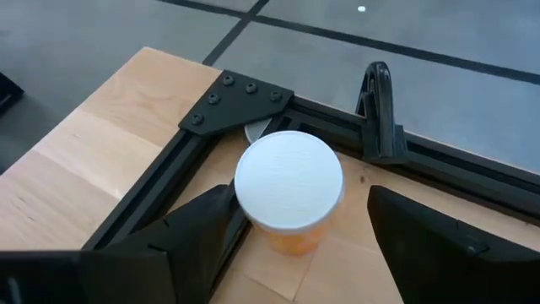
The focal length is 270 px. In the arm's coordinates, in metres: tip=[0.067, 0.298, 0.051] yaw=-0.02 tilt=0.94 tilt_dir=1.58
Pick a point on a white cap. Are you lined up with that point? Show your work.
White cap: at (288, 179)
Where the gripper would land if it went straight down: (297, 202)
Error right in the picture ~ -0.003 m
Error up in the picture ~ 0.010 m
Picture right, in the arm's axes = (cos(yaw), sin(yaw)) = (cos(-0.02), sin(-0.02)) = (1.000, -0.020)
Picture up, in the arm's axes = (-sin(yaw), cos(yaw)) = (0.020, 1.000)
Move = error right * picture right + error up * picture up = -0.003 * (1.000, -0.020) + 0.010 * (0.020, 1.000) = (-0.003, 0.010) m
Target = tip + move = (0.067, 0.298) + (-0.003, 0.010) = (0.064, 0.308) m
Distance to move = sqrt((-0.003)**2 + 0.010**2) = 0.010 m
Lined up (within 0.02 m)? 0.010 < 0.02, so yes
